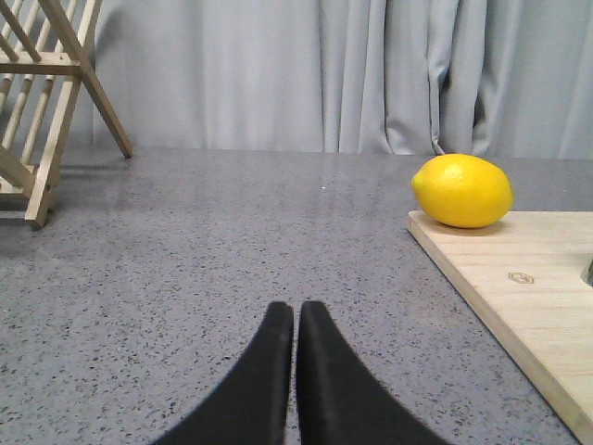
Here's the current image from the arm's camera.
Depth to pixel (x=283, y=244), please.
41.5 centimeters
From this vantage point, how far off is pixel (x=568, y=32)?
74.2 centimeters
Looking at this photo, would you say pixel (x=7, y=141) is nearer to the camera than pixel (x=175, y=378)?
no
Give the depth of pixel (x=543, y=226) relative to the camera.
42.9 centimeters
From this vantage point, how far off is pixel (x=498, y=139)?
79.9 centimeters
